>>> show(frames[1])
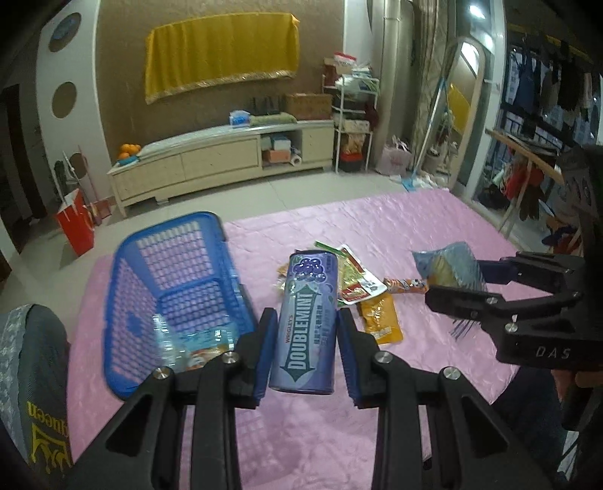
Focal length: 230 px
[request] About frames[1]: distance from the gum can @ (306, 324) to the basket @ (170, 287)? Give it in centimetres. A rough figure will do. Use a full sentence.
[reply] The direct distance between the gum can @ (306, 324) and the basket @ (170, 287) works out to 36 cm.
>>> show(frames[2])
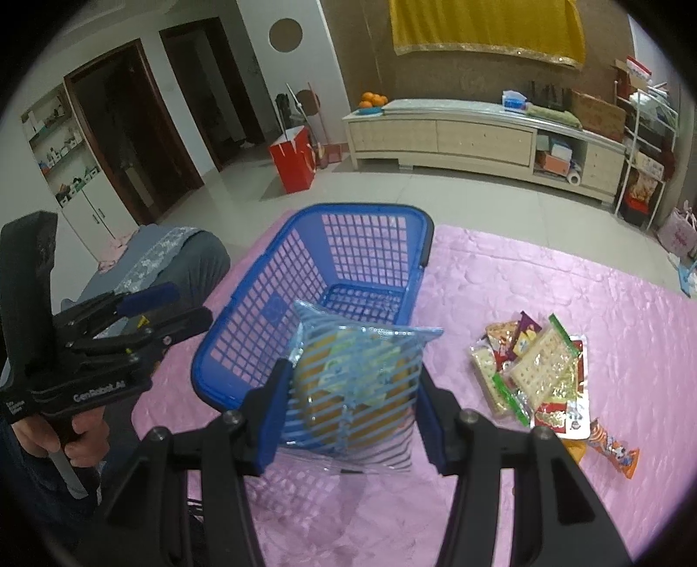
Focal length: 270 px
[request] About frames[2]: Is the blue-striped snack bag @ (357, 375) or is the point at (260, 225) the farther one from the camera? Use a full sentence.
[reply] Ranking the blue-striped snack bag @ (357, 375) and the point at (260, 225) by depth, the farther comes out as the point at (260, 225).
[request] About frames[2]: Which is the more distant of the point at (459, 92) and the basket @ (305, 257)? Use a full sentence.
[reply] Between the point at (459, 92) and the basket @ (305, 257), the object deeper in the scene is the point at (459, 92).
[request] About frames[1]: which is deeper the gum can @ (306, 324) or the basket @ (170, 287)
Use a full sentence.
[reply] Of the gum can @ (306, 324) and the basket @ (170, 287), the one farther from the camera is the basket.
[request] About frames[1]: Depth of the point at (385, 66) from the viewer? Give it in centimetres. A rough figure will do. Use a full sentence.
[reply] The distance from the camera to the point at (385, 66) is 133 cm.
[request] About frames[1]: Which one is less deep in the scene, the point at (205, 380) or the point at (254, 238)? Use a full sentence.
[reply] Between the point at (205, 380) and the point at (254, 238), the one that comes first in depth is the point at (205, 380).
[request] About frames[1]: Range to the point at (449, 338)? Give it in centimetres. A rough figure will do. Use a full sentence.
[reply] The camera sees the point at (449, 338) at a depth of 31 cm.
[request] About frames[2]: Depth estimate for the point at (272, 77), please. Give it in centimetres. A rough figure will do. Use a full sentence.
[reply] The point at (272, 77) lies at roughly 151 cm from the camera.
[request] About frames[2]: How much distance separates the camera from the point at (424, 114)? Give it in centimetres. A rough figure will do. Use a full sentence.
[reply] The range from the camera to the point at (424, 114) is 116 cm.
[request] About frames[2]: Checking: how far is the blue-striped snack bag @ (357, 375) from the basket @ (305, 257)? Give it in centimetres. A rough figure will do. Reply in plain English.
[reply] Straight-line distance, the blue-striped snack bag @ (357, 375) to the basket @ (305, 257): 28 cm.
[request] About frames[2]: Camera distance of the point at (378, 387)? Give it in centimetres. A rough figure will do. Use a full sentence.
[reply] From the look of it, the point at (378, 387) is 9 cm from the camera.
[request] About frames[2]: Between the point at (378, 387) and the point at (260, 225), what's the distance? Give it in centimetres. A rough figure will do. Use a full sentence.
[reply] distance from the point at (378, 387) to the point at (260, 225) is roughly 155 cm
